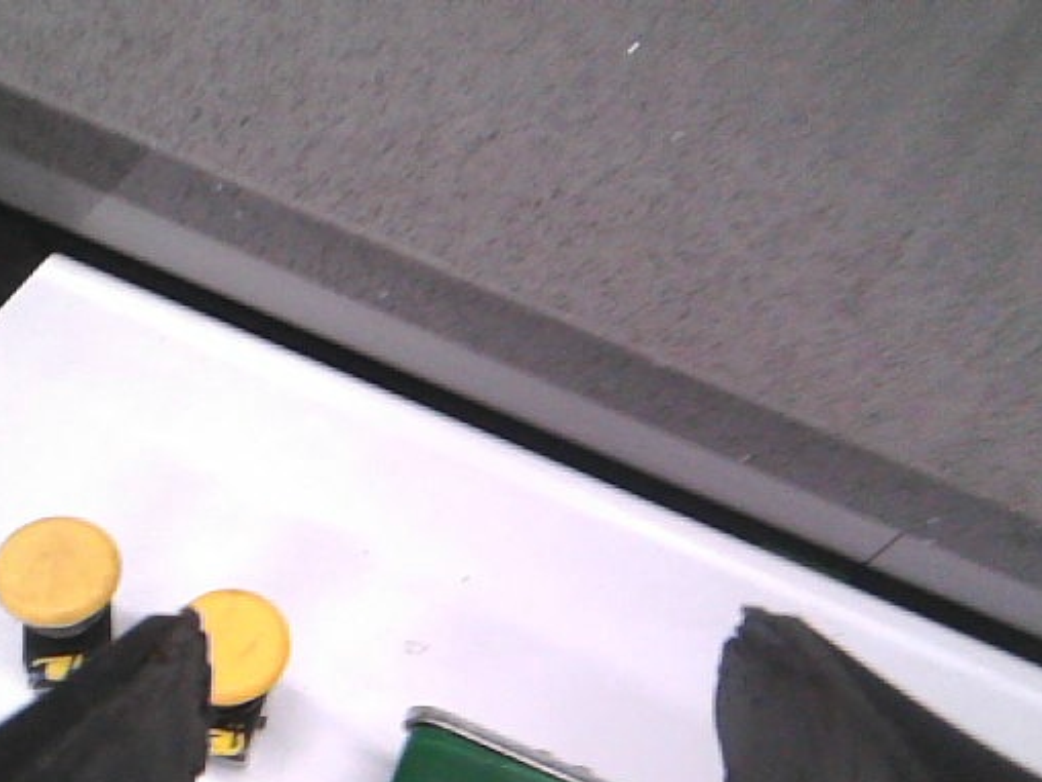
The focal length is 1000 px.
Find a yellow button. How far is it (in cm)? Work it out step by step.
Pixel: (60, 565)
Opposite edges: (56, 518), (56, 627)
Size in pixels = 627 - 518 = 109 px
Real size ≈ 3.6 cm
Depth = focal length * real size / size in pixels = 1000 * 3.6 / 109 = 33.0 cm
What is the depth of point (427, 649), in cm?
40.8
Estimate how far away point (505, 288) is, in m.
0.402
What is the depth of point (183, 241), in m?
0.451
